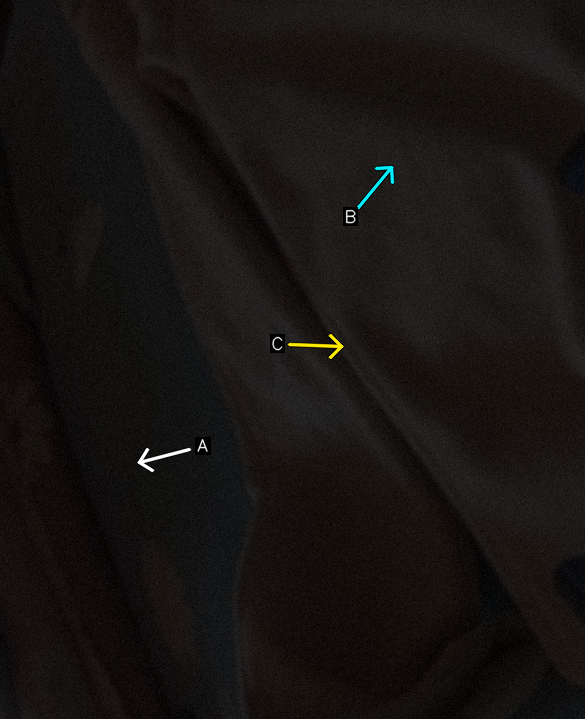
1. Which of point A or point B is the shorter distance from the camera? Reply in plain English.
Point B, I think.
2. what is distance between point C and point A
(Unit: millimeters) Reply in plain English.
Roughly 442 mm.
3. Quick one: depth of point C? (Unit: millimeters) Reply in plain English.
Roughly 332 mm from the viewpoint.
